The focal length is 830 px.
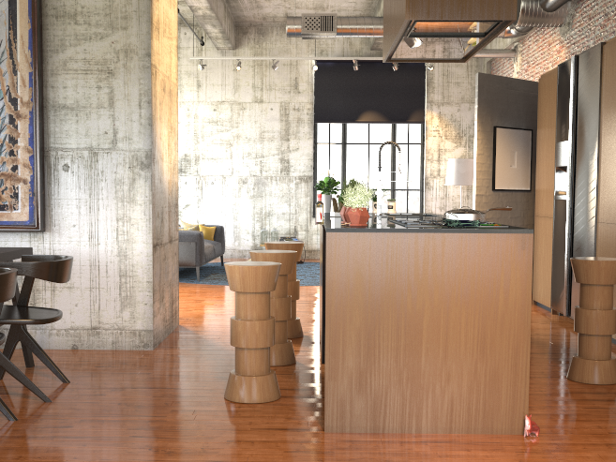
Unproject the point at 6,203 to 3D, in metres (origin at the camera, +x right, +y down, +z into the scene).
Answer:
(-2.77, -0.25, 7.60)

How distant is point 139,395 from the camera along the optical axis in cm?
596

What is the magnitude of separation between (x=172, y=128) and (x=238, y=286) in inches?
137

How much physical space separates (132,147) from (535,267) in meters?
5.86

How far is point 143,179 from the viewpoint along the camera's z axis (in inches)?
301

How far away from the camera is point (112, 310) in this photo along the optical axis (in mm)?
7697

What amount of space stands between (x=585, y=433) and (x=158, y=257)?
4.38 m

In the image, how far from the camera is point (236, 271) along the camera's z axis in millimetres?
5749

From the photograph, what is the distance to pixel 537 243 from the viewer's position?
1094cm

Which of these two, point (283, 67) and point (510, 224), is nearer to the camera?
point (510, 224)

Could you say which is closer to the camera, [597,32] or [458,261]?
[458,261]

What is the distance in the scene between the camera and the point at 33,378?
21.3 feet

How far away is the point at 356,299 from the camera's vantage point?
5.04 metres

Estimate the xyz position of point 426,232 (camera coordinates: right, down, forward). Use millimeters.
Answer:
(711, 12, 5016)

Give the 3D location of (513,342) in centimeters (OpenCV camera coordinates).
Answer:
(125, 68, 505)

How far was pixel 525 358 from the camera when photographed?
16.6 feet

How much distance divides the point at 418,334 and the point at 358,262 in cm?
57

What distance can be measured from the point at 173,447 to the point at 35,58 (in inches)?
167

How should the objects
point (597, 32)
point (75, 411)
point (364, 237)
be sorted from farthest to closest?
point (597, 32), point (75, 411), point (364, 237)

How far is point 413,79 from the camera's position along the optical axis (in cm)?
1863

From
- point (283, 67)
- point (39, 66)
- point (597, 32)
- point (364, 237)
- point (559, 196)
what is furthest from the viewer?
point (283, 67)

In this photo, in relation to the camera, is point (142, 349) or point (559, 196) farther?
point (559, 196)

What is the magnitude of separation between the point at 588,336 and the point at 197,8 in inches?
400
